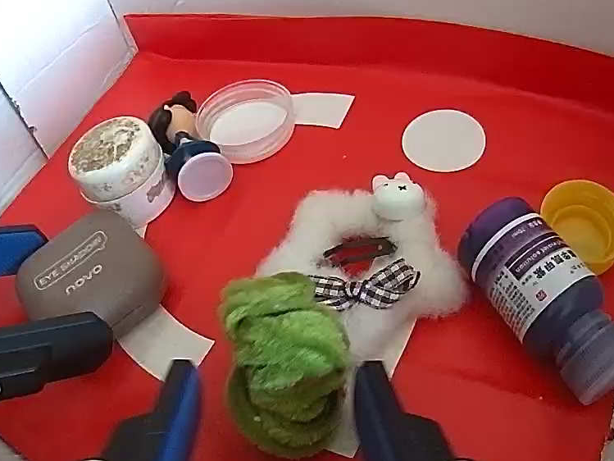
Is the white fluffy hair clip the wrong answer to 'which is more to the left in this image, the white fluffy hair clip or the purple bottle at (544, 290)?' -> No
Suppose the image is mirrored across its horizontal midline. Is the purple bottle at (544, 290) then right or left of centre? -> Right
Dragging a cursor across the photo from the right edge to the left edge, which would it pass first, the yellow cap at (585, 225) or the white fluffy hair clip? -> The yellow cap
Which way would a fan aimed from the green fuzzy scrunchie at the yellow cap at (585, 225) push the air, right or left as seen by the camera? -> Right
